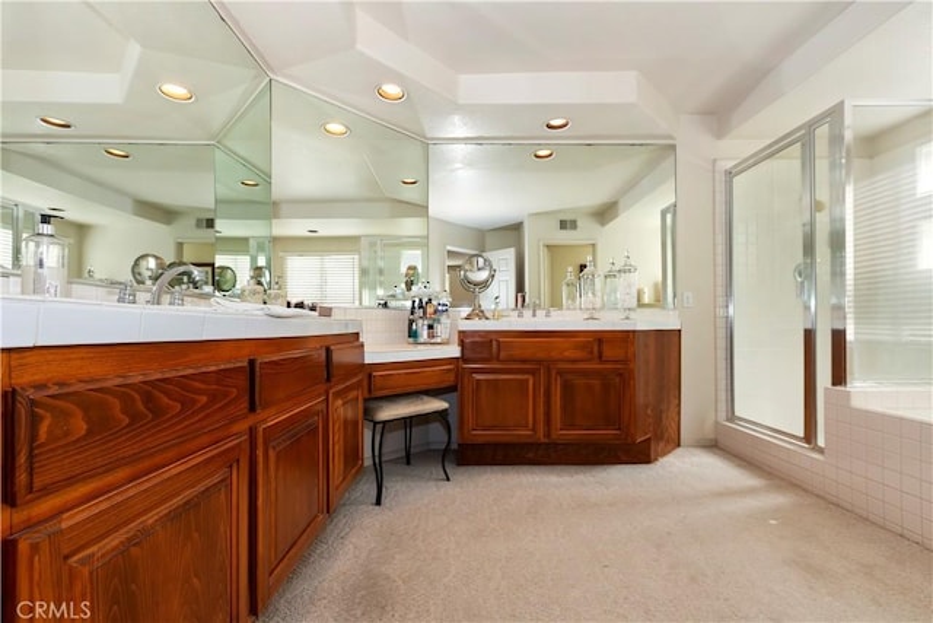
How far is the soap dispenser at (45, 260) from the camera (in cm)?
103.3
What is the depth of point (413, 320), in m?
2.533
